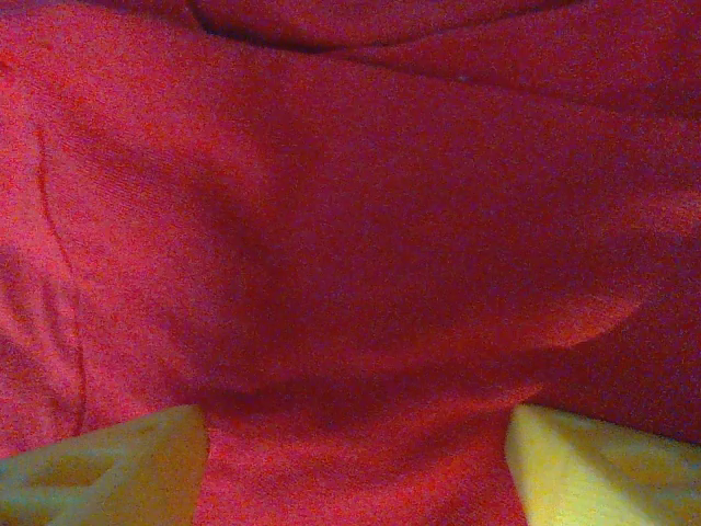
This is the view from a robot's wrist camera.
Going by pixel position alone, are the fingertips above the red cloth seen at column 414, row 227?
No.

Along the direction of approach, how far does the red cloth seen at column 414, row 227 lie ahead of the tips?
The red cloth seen at column 414, row 227: 1.5 cm.

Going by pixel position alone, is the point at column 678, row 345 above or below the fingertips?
The point at column 678, row 345 appears above the fingertips in the image.

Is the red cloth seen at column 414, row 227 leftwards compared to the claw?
no

